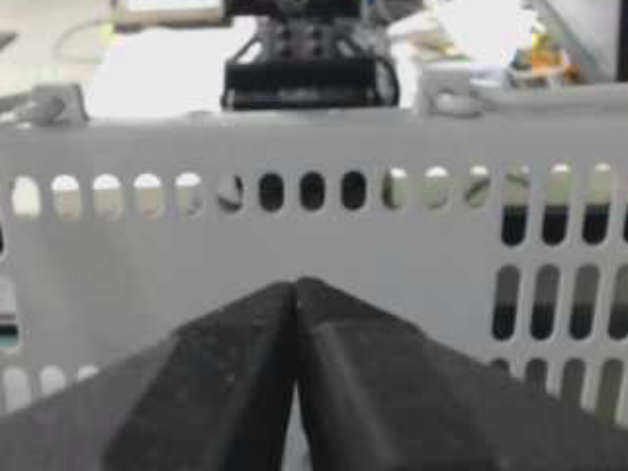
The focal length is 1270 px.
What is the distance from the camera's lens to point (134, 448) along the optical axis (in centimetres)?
9.1

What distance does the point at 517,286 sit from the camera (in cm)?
42.0

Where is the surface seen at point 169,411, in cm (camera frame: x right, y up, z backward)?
(-1.1, -1.4, -10.0)

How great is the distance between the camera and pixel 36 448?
0.090 meters

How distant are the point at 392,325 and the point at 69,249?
0.998 feet

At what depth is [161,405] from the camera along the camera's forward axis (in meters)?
0.102

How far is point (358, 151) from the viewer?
41.2cm

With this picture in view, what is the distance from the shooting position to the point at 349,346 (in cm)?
12.0

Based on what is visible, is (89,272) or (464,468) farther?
(89,272)

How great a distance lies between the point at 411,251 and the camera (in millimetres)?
423

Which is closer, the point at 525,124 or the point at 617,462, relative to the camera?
the point at 617,462

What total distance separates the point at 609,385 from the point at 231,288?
13.1 centimetres

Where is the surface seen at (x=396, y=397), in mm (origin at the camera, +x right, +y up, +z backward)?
(7, -13, -104)

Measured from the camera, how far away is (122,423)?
0.317ft

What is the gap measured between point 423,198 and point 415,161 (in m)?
0.013

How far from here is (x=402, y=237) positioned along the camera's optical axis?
0.421 meters

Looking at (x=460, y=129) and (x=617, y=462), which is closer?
(x=617, y=462)

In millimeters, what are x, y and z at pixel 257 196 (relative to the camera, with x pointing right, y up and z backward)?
(-19, 13, -418)

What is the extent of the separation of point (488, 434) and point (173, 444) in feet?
0.076

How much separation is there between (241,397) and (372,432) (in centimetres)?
1.4

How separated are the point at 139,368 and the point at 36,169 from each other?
0.314 meters
